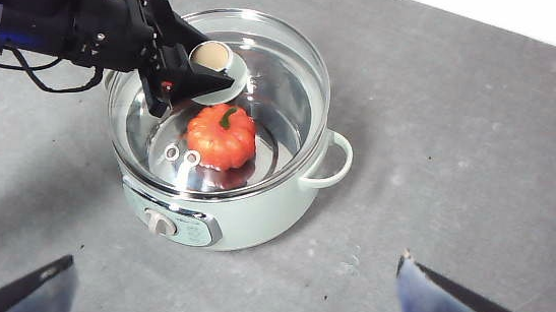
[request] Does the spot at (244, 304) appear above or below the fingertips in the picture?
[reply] below
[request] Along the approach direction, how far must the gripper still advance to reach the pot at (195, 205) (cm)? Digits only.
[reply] 29.1
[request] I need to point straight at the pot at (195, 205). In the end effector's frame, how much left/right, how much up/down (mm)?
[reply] left by 41, down by 113
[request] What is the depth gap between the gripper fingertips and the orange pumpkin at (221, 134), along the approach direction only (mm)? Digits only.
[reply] 378
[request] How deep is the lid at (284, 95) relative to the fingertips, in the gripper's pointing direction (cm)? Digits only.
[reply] 42.5
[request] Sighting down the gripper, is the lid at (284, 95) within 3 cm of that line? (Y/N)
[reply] N
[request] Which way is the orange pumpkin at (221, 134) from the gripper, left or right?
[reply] left
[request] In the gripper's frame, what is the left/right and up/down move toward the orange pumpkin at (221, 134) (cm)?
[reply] left by 1.9, down by 6.5
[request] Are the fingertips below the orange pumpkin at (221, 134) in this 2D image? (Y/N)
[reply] Y
